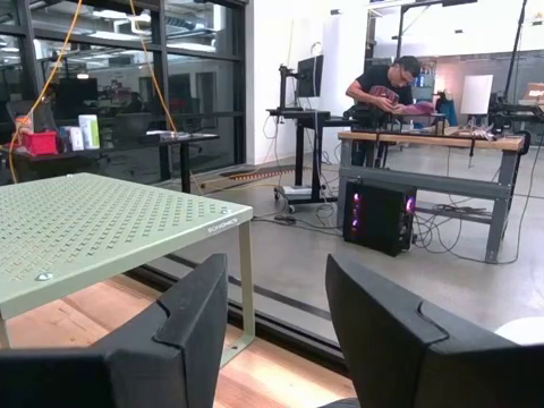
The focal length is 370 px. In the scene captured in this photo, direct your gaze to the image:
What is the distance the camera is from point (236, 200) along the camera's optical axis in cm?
406.5

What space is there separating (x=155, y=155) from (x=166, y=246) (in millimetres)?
4775

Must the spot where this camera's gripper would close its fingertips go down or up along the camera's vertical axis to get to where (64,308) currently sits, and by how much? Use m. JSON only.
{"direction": "down", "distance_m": 0.116}

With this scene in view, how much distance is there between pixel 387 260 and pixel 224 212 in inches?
98.71

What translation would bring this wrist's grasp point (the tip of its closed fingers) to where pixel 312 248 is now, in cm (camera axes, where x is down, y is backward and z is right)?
(32.7, -275.4, 30.2)

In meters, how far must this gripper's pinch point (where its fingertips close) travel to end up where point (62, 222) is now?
0.279

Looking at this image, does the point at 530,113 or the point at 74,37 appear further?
the point at 74,37

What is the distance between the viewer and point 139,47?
411.3 centimetres

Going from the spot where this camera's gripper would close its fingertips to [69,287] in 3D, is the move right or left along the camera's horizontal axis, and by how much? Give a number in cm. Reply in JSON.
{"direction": "left", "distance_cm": 12.8}

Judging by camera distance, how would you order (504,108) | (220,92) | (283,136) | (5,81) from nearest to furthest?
1. (504,108)
2. (5,81)
3. (283,136)
4. (220,92)

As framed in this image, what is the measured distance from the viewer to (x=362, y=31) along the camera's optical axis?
398.7 cm

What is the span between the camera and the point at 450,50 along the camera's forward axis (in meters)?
3.395

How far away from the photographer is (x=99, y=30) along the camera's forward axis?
375.9cm

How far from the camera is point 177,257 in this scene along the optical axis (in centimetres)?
266.6

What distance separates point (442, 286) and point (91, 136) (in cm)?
241.3

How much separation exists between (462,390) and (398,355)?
0.016 m

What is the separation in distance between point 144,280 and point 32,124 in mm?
2194

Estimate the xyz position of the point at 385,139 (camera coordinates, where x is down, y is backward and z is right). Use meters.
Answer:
(-0.493, -2.891, 0.872)

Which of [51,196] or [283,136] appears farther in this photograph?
[283,136]

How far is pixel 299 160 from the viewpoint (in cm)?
402.3

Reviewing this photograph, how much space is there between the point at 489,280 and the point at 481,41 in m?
2.122

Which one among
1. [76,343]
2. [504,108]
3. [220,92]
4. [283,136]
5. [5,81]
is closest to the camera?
[76,343]

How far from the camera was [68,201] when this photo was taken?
0.389 meters

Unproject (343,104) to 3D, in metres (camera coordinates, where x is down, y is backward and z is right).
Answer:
(-1.008, -3.788, 0.725)

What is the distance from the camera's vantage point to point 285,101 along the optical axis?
11.245 ft

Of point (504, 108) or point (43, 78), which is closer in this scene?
point (504, 108)

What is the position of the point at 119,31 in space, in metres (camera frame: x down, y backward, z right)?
(-1.915, -3.935, -1.690)
